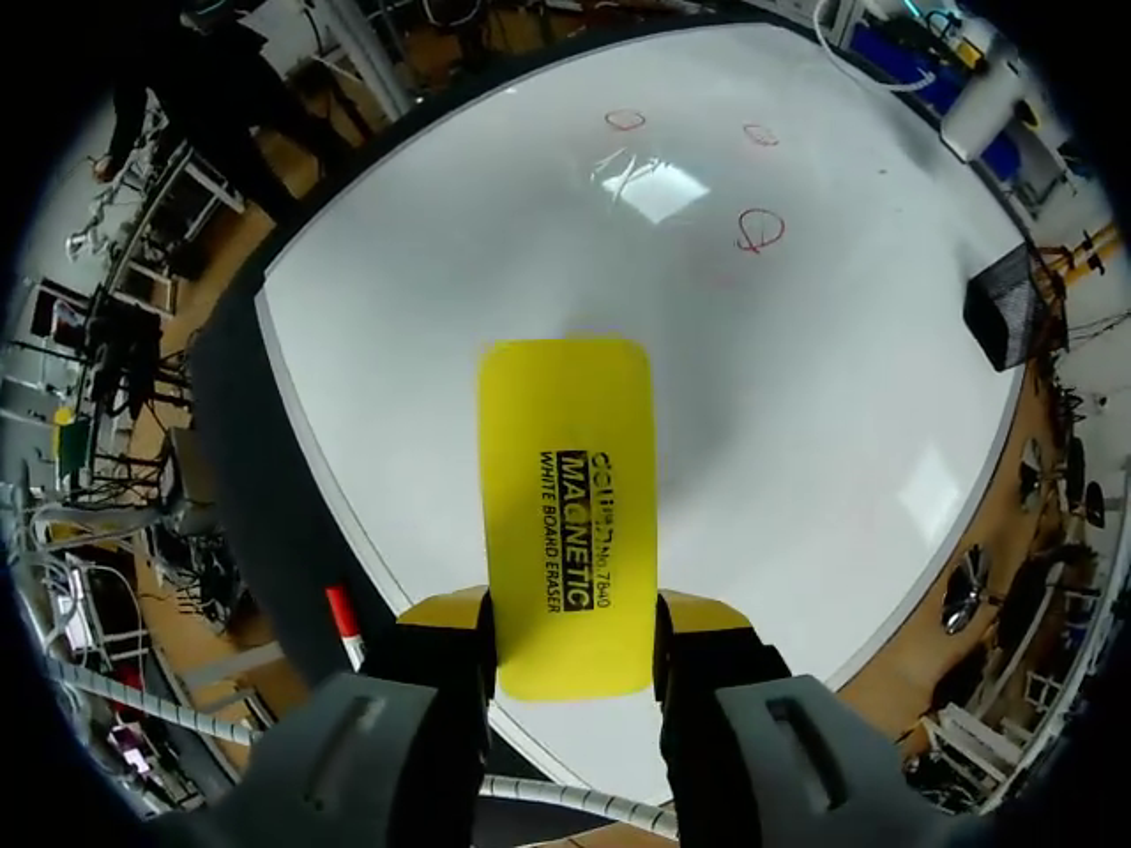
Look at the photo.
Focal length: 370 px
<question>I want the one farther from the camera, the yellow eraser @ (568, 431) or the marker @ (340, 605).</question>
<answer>the marker</answer>
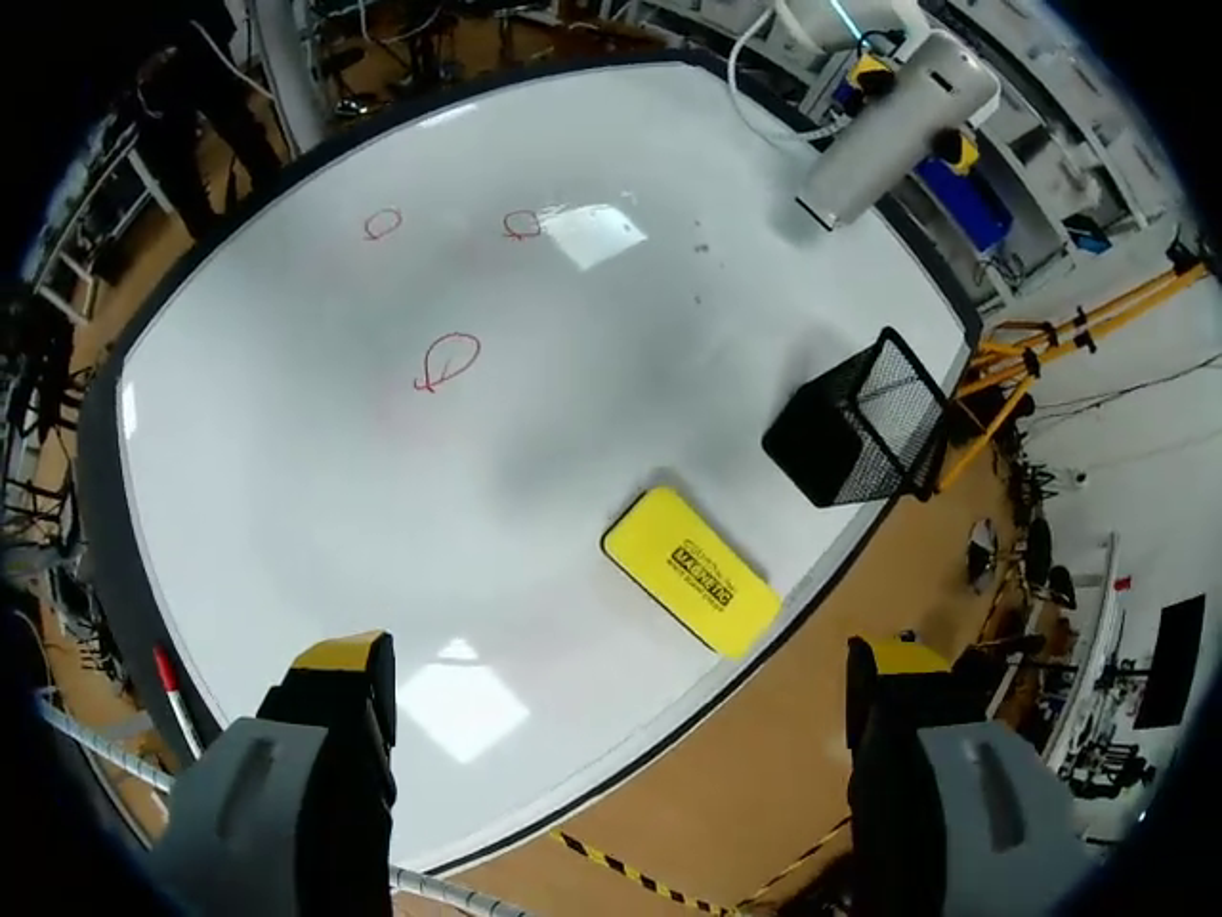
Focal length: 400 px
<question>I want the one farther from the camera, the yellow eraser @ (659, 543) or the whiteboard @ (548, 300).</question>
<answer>the whiteboard</answer>
